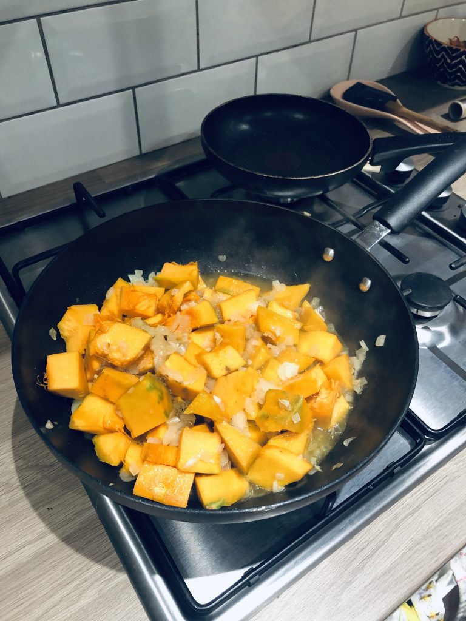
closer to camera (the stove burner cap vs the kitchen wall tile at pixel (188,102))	stove burner cap
